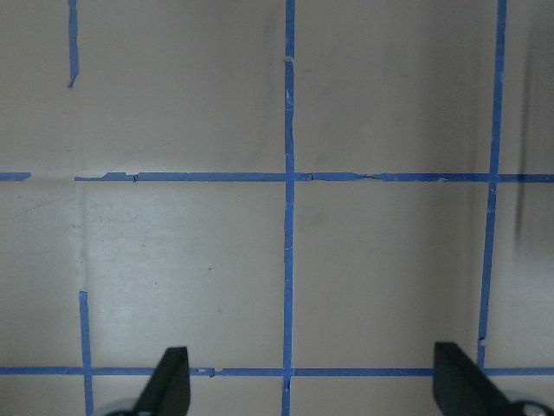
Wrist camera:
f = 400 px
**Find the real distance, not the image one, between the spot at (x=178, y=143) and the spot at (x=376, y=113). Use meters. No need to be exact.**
About 0.23 meters.

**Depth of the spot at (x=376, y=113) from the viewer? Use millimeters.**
About 457 millimeters.

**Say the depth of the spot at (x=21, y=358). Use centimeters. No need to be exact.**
About 49 centimeters.

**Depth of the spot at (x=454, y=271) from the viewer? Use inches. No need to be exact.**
About 19 inches.

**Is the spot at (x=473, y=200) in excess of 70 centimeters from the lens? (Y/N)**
N.

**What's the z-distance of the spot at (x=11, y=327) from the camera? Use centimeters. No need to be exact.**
About 49 centimeters.

